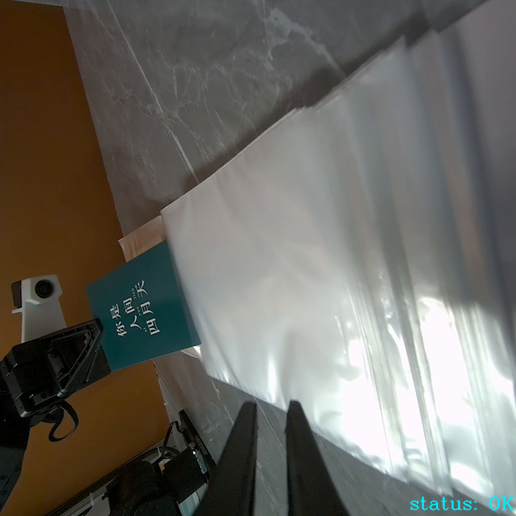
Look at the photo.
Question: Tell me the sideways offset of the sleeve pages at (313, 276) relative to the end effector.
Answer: The sideways correction needed to align the end effector with the sleeve pages at (313, 276) is 1.9 centimetres right.

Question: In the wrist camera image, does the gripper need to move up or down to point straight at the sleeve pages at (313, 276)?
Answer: From the wrist cam's viewpoint, getting the tool on the sleeve pages at (313, 276) means going up.

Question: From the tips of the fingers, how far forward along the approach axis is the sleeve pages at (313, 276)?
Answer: The gripper's remaining advance to be level with the sleeve pages at (313, 276) is 5.1 centimetres.

